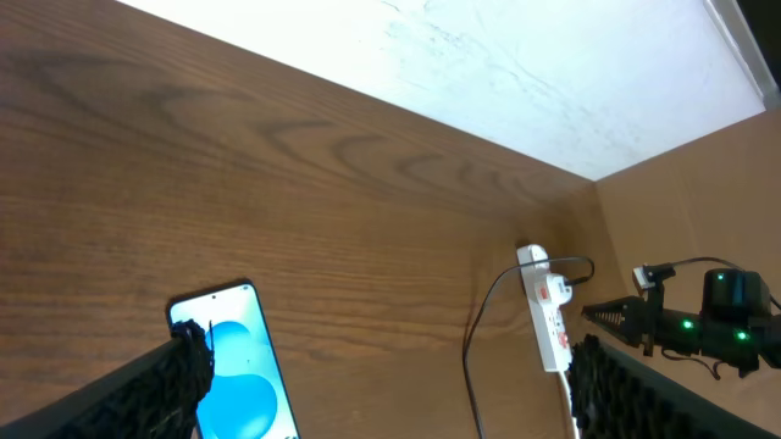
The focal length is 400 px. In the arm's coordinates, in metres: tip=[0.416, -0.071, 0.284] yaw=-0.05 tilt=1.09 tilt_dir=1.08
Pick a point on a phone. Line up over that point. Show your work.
Phone: at (245, 410)
Where the gripper would land: (145, 399)
Gap right in the image: about 0.074 m
Gap up in the image: about -0.005 m
Image right, in the arm's axes = (cos(yaw), sin(yaw)) = (cos(-0.05), sin(-0.05)) = (0.999, -0.050)
Image up, in the arm's axes = (-sin(yaw), cos(yaw)) = (0.050, 0.999)
Move = gap right * image right + gap up * image up = 0.074 * (0.999, -0.050) + (-0.005) * (0.050, 0.999) = (0.074, -0.009) m
Target = tip + move = (0.416, -0.071) + (0.074, -0.009) = (0.490, -0.080) m
Length of the move = sqrt(0.074^2 + (-0.009)^2) = 0.075 m
Lined up before the move (within 0.02 m)? 0.075 >= 0.02, so no
